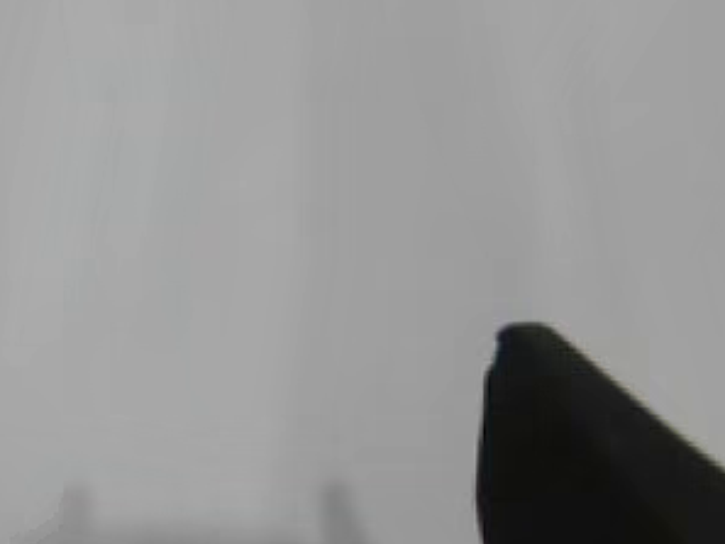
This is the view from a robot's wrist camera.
What's the camera's distance to the table at pixel (x=245, y=76), in mm? Return JSON.
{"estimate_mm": 342}
Tell me how far into the scene point (x=32, y=357) sits, measured from the camera. Measure in mm. Return JSON.
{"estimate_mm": 297}
camera to point (x=418, y=10) distance pls
Measure in mm. Return JSON.
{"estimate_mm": 357}
How far apart, point to point, are point (x=591, y=208) and the table at pixel (x=245, y=76), in mm? Return JSON.
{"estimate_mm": 103}
Give me the depth of point (x=350, y=106). Measure in mm. Return JSON.
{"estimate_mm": 338}
Checking: how far is point (x=548, y=110) from my camera right now, in mm? Return JSON.
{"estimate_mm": 341}
Point (x=179, y=340): more than 200 mm from the lens or not? Return JSON.
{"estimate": true}
